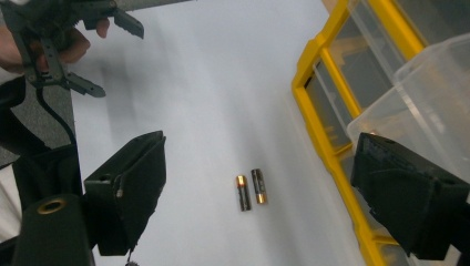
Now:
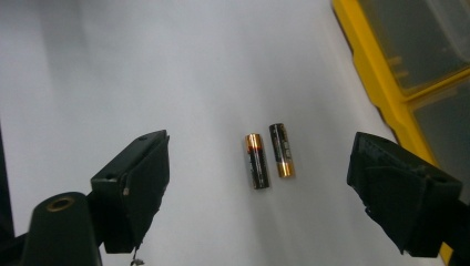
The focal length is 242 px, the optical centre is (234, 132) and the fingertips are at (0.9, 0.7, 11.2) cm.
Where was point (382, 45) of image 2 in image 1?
[321, 119]
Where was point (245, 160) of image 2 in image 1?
[235, 192]
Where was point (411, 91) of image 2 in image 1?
[338, 148]
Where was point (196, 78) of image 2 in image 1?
[204, 138]
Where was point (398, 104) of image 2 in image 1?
[331, 157]
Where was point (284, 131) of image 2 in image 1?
[260, 173]
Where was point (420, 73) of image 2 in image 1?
[343, 137]
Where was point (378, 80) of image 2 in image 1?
[319, 141]
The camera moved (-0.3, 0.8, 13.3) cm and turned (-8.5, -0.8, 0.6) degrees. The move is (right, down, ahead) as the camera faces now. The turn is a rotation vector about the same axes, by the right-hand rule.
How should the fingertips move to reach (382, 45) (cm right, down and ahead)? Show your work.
In image 1: (321, 119)
Lens distortion: small
Corrected for the turn = (321, 119) rotated by (8.5, 0.8, -0.6) degrees = (326, 81)
Parallax in x = 326 - 382 = -56 px
Pixels from centre = 326 - 234 = 92 px
Depth = (focal length * move right - pixels from centre * move ahead) / parallax = (242 * (-0.3) - 92 * 13.3) / (-56) = (-72.6 - 1223.6) / (-56) = -1296.2 / (-56) = 23.1 cm
Right of the camera ≈ 14.4 cm
Down from the camera ≈ -8.3 cm
Offset = (right, down, depth) - fingertips = (14.4, -8.3, 23.1) - (0.9, 0.7, 11.2) = (13.5, -9.0, 11.9) cm
Would the fingertips close on that exact spot? no
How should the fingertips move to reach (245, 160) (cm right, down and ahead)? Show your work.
In image 1: (235, 192)
Lens distortion: small
Corrected for the turn = (235, 192) rotated by (8.5, 0.8, -0.6) degrees = (239, 155)
Parallax in x = 239 - 245 = -6 px, too small to triangulate
Depth ≈ 22.7 cm
Right of the camera = (x - centre x) * depth / focal length = (245 - 234) * 22.7 / 242 = 1.0 cm
Down from the camera = (y - centre y) * depth / focal length = (160 - 132) * 22.7 / 242 = 2.6 cm
Offset = (right, down, depth) - fingertips = (1.0, 2.6, 22.7) - (0.9, 0.7, 11.2) = (0.1, 1.9, 11.5) cm
Would the fingertips close on that exact spot? no
